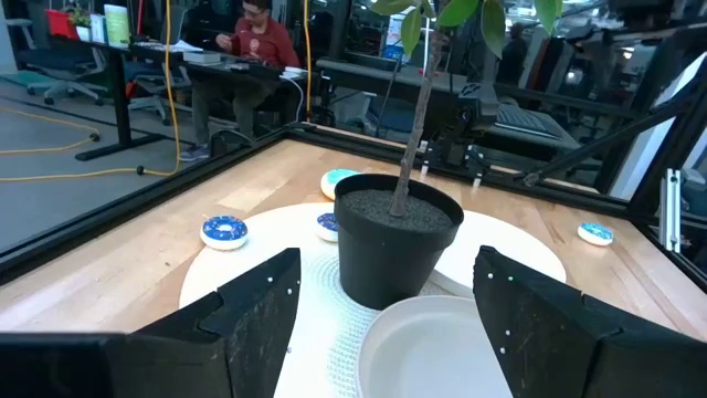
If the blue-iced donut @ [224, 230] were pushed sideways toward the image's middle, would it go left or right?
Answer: right
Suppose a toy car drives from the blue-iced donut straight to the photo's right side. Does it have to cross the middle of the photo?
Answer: yes
